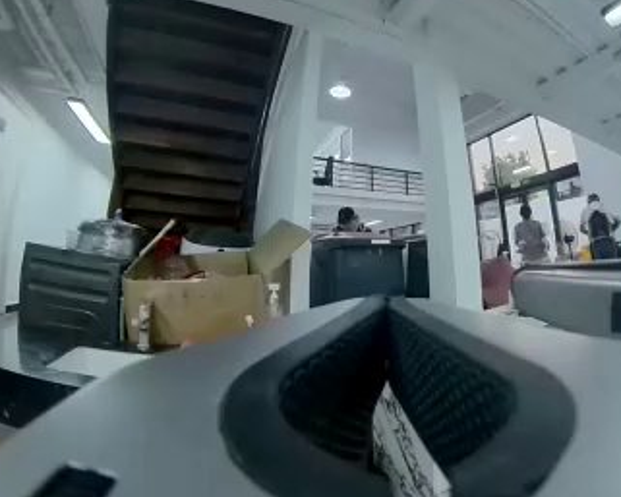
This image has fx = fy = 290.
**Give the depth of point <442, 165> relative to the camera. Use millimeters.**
Roughly 1570 millimeters.

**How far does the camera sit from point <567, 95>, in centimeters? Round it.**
Roughly 215 centimeters from the viewpoint.

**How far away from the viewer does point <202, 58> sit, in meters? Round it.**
Its depth is about 1.78 meters.

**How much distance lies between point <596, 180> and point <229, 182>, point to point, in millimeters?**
Straight line: 6578 millimeters.

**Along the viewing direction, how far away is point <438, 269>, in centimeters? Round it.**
167 centimeters from the camera.

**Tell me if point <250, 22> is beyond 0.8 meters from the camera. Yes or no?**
yes

